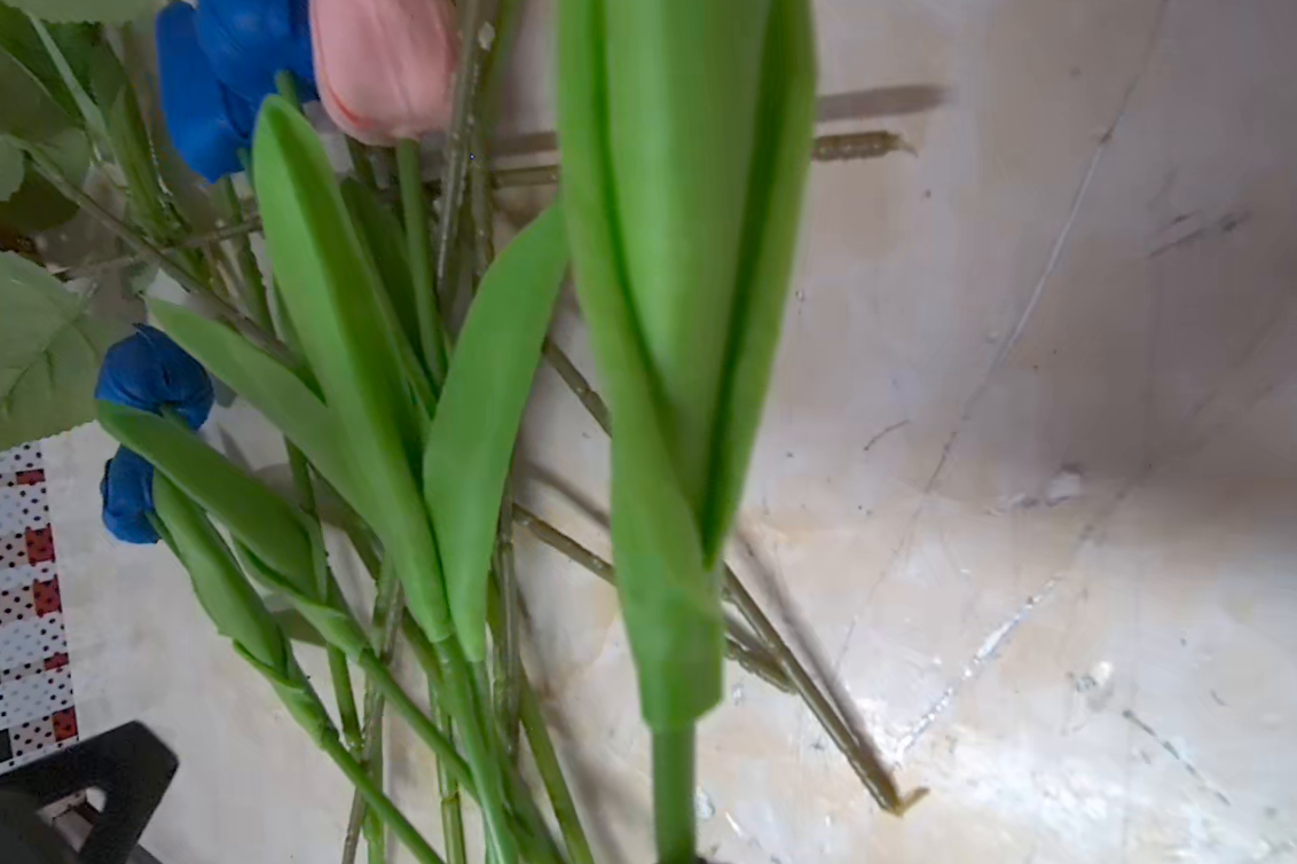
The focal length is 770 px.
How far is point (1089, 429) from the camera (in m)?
0.141
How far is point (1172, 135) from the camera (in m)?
0.128
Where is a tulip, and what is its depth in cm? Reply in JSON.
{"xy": [380, 6], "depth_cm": 16.2}
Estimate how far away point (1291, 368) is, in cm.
12.4
